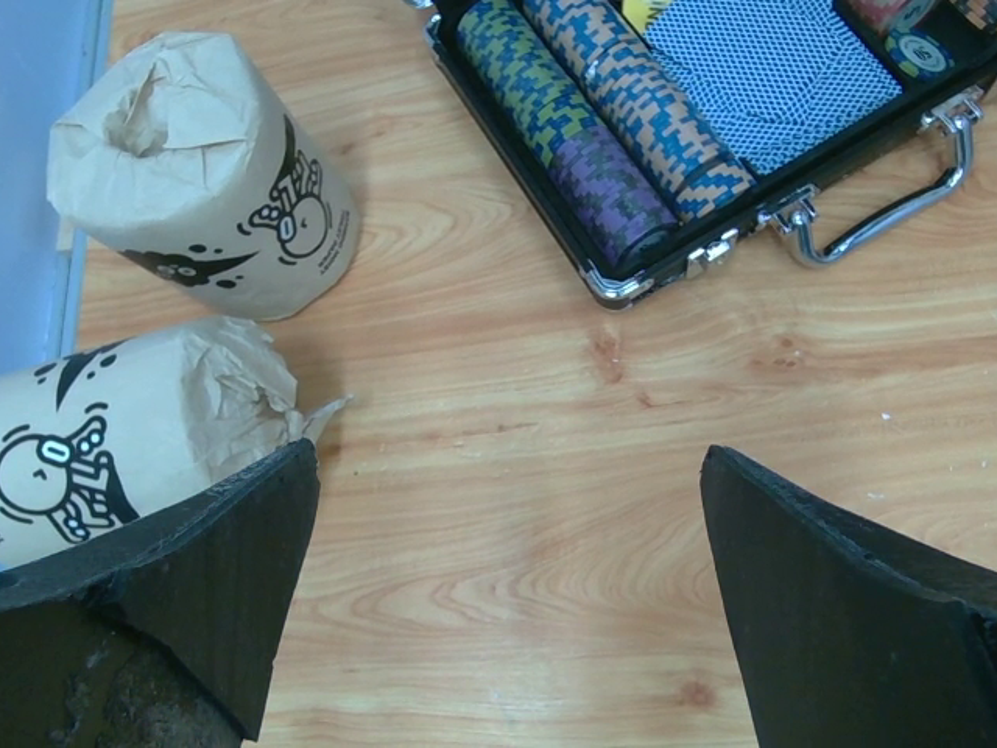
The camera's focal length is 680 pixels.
gripper nearer the tan paper roll at (97, 435) vs the black case at (937, 108): The tan paper roll.
